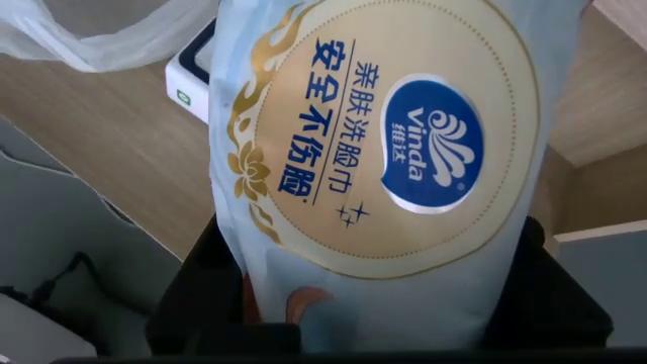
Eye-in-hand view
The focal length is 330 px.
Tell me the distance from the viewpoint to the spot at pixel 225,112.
~0.072 m

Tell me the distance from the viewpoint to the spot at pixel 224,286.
~0.076 m

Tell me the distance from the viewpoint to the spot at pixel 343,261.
~0.070 m

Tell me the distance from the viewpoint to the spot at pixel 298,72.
~0.067 m

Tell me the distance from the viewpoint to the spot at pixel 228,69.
~0.072 m

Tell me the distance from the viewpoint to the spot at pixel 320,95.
~0.067 m

